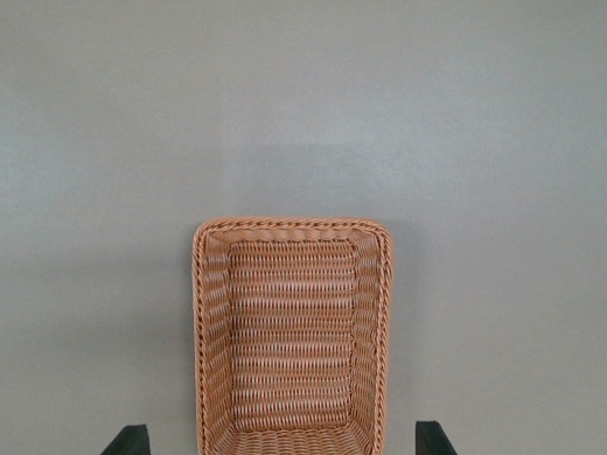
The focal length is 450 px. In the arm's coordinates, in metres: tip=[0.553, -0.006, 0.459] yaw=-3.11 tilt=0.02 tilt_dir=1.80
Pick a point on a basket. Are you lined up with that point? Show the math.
Basket: pixel (293, 291)
Where the gripper would land: (300, 265)
Gap right in the image ~ -0.010 m
Gap up in the image ~ -0.036 m
Image right, in the arm's axes = (cos(yaw), sin(yaw)) = (cos(-3.11), sin(-3.11)) = (-1.000, -0.032)
Image up, in the arm's axes = (-sin(yaw), cos(yaw)) = (0.032, -1.000)
Move = gap right * image right + gap up * image up = -0.010 * (-1.000, -0.032) + (-0.036) * (0.032, -1.000) = (0.009, 0.036) m
Goal = tip + move = (0.553, -0.006) + (0.009, 0.036) = (0.562, 0.030) m
Distance to move = sqrt(0.009**2 + 0.036**2) = 0.037 m
Lined up (within 0.02 m)? 0.037 >= 0.02, so no
